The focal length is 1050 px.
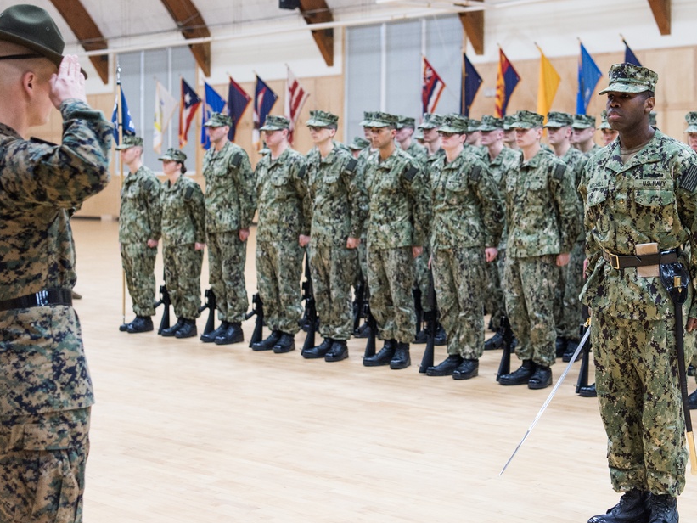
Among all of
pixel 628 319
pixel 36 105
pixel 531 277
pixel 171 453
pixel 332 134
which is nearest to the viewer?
pixel 36 105

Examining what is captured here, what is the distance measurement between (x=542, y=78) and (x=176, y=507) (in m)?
10.1

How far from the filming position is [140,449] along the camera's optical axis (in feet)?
15.7

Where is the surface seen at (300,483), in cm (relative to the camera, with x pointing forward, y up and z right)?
(422, -89, -19)

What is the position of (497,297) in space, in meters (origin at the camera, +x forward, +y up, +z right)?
(7.93, -0.27, 1.12)

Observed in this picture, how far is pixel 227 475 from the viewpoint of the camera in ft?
14.3

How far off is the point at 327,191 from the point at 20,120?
4798 millimetres

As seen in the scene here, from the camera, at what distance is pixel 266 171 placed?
7487 millimetres

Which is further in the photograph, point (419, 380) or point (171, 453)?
point (419, 380)

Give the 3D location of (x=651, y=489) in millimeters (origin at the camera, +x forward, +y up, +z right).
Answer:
(3538, -770, 1023)

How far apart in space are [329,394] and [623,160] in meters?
2.90

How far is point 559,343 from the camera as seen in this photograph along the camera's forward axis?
7.15 metres

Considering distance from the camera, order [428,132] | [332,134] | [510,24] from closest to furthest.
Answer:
1. [332,134]
2. [428,132]
3. [510,24]

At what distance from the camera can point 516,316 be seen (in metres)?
6.18

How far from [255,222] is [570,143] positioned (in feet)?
38.8

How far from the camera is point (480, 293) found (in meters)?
6.41

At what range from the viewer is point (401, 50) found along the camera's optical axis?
16148mm

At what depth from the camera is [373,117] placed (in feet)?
21.8

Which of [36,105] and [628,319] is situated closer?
[36,105]

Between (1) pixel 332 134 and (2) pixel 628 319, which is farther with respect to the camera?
(1) pixel 332 134

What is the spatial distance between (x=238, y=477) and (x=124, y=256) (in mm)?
4527

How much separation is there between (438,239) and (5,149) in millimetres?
4434

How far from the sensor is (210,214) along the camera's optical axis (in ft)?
25.7
